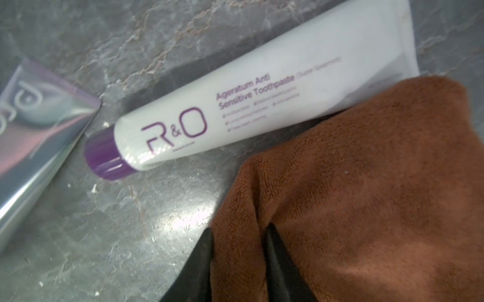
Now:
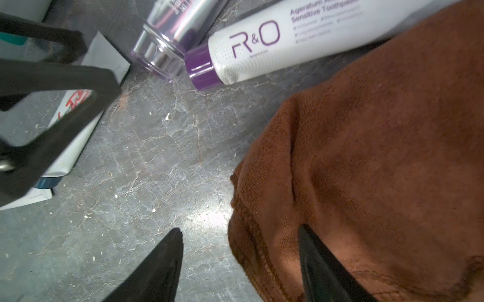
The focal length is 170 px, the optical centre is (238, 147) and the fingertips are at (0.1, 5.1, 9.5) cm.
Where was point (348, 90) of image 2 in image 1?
[313, 170]
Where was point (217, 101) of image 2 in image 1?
[156, 169]
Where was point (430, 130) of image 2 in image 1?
[390, 211]
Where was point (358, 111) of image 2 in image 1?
[324, 196]
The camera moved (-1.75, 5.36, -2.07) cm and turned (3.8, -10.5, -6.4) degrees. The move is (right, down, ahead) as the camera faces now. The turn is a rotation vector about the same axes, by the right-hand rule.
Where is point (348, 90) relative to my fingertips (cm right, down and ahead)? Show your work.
Match in image 1: (313, 170)
Lens distortion: small
Corrected for the turn = (313, 170) rotated by (-3.8, 10.5, 6.4) degrees = (351, 196)
Disparity in y = 196 - 90 = 106 px
Pixels from centre = 196 - 147 = 49 px
Depth = (focal length * move down - pixels from centre * move ahead) / disparity = (170 * 5.36 - 49 * (-2.07)) / 106 = (911.2 - (-101.43)) / 106 = 1012.63 / 106 = 9.6 cm
Right of the camera: about 6.2 cm
Down from the camera: about -3.0 cm
Offset = (right, down, depth) - fingertips = (6.2, -3.0, 9.6) - (0.1, 5.1, 9.5) = (6.1, -8.1, 0.1) cm
Between the fingers? no
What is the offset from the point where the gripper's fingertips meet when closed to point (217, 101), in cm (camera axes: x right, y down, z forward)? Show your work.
Match in image 1: (156, 169)
Lens distortion: small
Corrected for the turn = (156, 169) rotated by (-3.8, 10.5, 6.4) degrees = (189, 172)
Disparity in y = 172 - 101 = 71 px
Pixels from centre = 172 - 147 = 25 px
Depth = (focal length * move down - pixels from centre * move ahead) / disparity = (170 * 5.36 - 25 * (-2.07)) / 71 = (911.2 - (-51.75)) / 71 = 962.95 / 71 = 13.6 cm
Right of the camera: about -1.7 cm
Down from the camera: about -3.4 cm
Offset = (right, down, depth) - fingertips = (-1.7, -3.4, 13.6) - (0.1, 5.1, 9.5) = (-1.8, -8.5, 4.1) cm
Between the fingers? no
